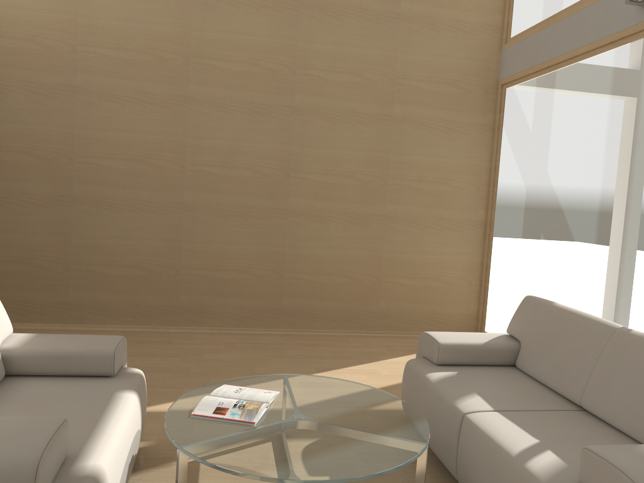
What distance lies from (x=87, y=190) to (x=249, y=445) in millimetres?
3716

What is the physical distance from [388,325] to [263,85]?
8.89ft

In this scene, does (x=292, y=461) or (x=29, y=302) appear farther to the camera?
(x=29, y=302)

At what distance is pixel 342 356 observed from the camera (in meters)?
4.90

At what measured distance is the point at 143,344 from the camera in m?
4.87

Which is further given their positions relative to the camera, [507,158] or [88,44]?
[507,158]

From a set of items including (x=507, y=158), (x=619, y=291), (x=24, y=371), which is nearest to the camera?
(x=24, y=371)

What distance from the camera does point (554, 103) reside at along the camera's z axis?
15.7 ft

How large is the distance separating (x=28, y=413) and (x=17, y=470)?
2.38 ft

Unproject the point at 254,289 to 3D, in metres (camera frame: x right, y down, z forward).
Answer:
(-0.67, 0.48, 5.51)

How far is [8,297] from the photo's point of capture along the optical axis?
16.8 ft

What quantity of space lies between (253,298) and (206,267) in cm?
55

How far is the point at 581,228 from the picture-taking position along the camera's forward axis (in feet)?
14.3

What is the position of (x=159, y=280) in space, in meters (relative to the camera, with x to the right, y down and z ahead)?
(-1.56, 0.38, 5.35)

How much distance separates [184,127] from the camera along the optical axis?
17.3 feet

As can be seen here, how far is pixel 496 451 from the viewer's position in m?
2.29

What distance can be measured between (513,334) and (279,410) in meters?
1.65

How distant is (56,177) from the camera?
511 cm

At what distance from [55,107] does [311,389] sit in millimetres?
3753

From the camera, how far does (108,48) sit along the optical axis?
509cm

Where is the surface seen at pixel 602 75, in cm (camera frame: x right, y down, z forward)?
(211, -124, 419)

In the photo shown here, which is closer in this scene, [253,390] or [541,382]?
[253,390]

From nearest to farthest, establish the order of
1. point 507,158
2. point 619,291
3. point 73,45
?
point 619,291
point 73,45
point 507,158
